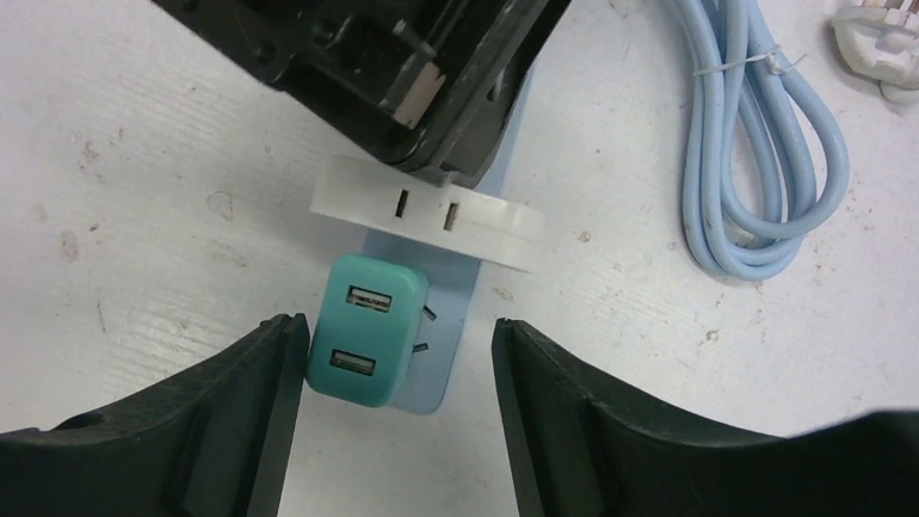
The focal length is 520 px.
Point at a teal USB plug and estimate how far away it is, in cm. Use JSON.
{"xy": [376, 290], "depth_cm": 14.4}
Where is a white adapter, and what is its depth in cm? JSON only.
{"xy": [485, 227], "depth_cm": 13.7}
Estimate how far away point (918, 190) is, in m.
0.257
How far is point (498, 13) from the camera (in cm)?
7.8
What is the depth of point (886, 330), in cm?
25.4
